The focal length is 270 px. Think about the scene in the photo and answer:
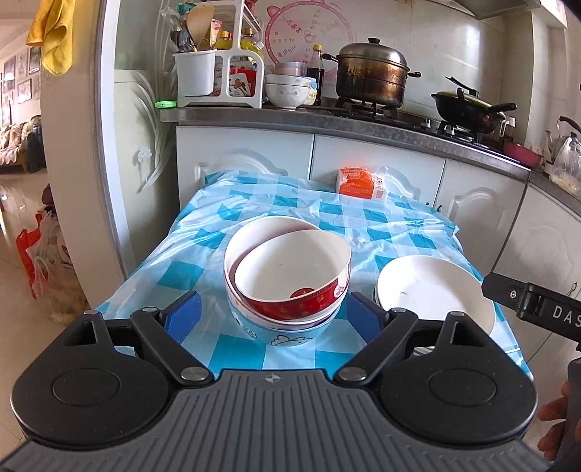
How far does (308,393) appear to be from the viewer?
53 millimetres

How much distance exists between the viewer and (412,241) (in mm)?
538

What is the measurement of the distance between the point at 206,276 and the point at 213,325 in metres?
0.092

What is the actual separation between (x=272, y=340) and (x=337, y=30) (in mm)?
1260

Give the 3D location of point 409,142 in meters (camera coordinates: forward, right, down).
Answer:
(0.652, 0.363, -0.237)

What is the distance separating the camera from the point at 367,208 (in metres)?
0.655

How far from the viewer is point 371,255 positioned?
1.542 feet

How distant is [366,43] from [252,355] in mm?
954

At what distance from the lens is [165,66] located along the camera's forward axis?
68.9 centimetres

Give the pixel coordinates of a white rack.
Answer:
(218,73)

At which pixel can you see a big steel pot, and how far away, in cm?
[370, 78], 74.5 cm

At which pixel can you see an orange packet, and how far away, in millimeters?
[358, 183], 658 millimeters

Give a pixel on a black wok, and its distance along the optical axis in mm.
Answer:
[468, 109], 712 mm

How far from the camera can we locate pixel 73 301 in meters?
0.878

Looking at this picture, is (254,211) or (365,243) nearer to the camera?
(365,243)

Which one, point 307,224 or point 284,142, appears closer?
point 307,224

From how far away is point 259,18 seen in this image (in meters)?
0.948

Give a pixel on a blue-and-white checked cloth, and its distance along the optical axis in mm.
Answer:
(232, 218), 538 mm

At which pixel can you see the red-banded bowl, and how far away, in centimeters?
(294,271), 29.7 centimeters

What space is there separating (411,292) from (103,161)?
653 millimetres

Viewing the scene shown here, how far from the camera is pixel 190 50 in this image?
533 mm

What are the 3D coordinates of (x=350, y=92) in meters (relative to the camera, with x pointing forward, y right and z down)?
(0.799, 0.246, -0.459)

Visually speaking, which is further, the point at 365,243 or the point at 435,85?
the point at 435,85
